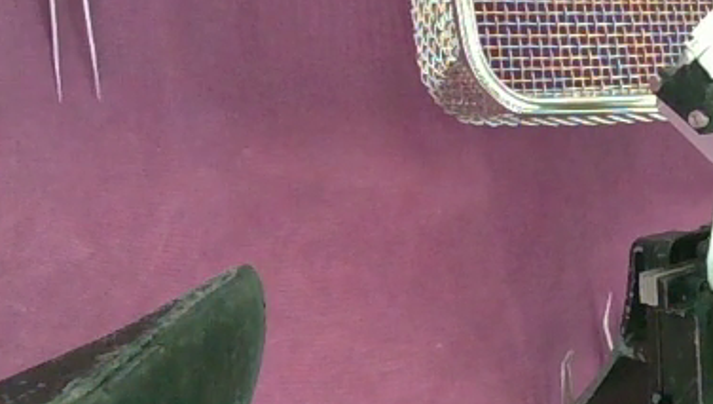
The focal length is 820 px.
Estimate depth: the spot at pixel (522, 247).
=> Measured from the camera, the spot at pixel (522, 247) is 0.343 metres away.
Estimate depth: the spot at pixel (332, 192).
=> Measured from the camera, the spot at pixel (332, 192) is 0.325 metres away.
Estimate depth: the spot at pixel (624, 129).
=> Measured from the camera, the spot at pixel (624, 129) is 0.361 metres away.
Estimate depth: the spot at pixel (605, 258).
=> Measured from the camera, the spot at pixel (605, 258) is 0.352 metres away.
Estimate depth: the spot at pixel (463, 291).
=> Measured from the camera, the spot at pixel (463, 291) is 0.335 metres away.
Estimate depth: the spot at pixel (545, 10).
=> Measured from the camera, the spot at pixel (545, 10) is 0.354 metres away.
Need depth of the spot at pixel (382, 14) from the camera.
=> Looking through the camera, the spot at pixel (382, 14) is about 0.336 metres away.
